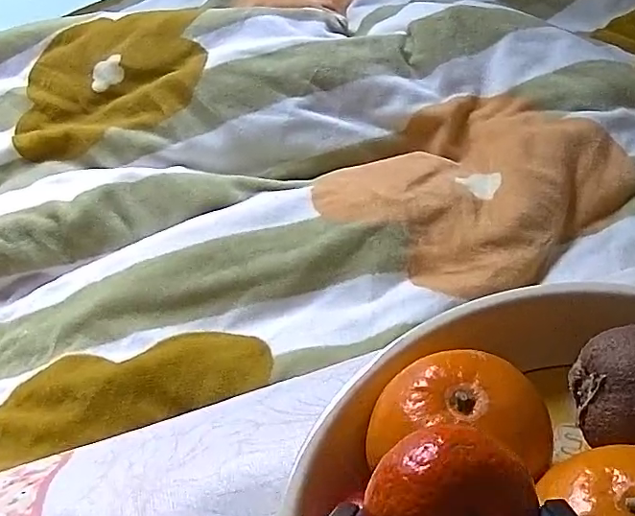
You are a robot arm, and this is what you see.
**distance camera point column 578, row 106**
Roughly 646 mm

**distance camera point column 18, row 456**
Roughly 512 mm

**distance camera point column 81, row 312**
Roughly 596 mm

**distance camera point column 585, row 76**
Roughly 668 mm

